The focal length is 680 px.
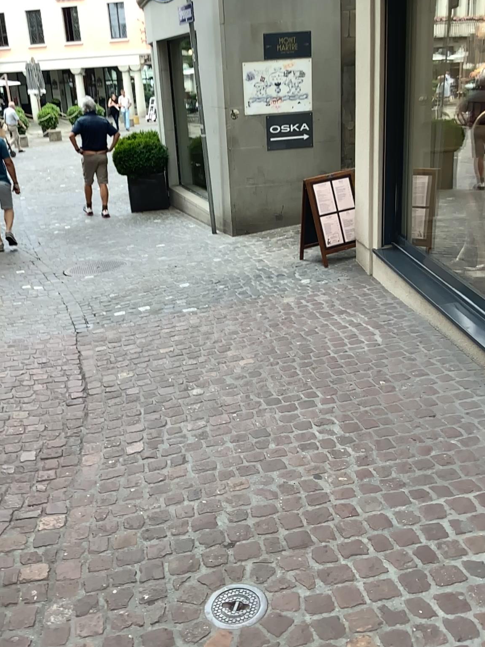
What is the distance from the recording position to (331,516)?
2.65 metres

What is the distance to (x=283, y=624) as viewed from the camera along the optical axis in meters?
2.16

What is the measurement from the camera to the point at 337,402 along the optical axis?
3.60 meters

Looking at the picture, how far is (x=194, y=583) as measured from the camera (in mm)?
2384

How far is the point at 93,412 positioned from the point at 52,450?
43 cm

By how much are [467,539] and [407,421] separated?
919mm

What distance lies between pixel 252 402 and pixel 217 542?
1.19 meters

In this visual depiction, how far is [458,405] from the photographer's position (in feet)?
11.3

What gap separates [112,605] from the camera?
91.0 inches

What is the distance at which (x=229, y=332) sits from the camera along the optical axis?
15.7ft

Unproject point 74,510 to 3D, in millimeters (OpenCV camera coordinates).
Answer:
(-700, 776, 2851)

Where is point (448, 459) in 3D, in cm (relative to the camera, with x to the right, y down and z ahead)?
(89, 59, 296)

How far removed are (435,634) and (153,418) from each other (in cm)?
191

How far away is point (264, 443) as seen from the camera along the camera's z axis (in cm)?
326

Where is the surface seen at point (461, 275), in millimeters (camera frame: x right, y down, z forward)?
(1529, -335, 4725)

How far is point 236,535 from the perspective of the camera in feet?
8.56
